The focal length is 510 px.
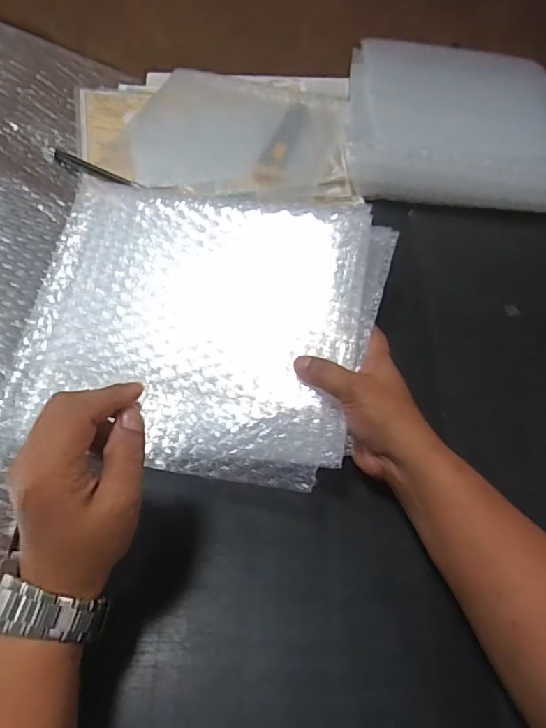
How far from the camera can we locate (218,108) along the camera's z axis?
65.2 cm

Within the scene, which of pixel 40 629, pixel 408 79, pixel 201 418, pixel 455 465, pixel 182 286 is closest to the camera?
pixel 40 629

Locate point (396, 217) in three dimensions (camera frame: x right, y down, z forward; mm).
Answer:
(146, -173, 597)

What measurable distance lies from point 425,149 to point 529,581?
446mm

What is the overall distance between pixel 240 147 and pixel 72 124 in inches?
8.12

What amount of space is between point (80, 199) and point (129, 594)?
12.92 inches

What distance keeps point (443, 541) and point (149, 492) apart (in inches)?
8.26

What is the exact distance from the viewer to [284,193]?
0.571 metres

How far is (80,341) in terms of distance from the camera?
1.353ft

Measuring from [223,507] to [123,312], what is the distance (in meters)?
0.178

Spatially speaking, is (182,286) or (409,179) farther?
(409,179)

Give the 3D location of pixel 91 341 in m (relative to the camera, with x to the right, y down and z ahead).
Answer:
(-0.145, -0.018, 0.412)

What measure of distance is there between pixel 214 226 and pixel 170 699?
1.143ft

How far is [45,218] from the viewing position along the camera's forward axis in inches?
20.47

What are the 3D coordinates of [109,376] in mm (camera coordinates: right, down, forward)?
(-128, 10, 401)

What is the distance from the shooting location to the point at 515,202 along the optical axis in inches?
23.18

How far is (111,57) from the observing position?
28.88 inches

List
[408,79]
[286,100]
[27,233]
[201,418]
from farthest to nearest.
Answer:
1. [286,100]
2. [408,79]
3. [27,233]
4. [201,418]

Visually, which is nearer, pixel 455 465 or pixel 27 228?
pixel 455 465

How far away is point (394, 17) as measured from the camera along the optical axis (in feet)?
2.149

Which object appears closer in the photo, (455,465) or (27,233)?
(455,465)

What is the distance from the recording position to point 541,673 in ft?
0.902

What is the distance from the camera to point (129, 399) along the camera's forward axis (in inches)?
10.98
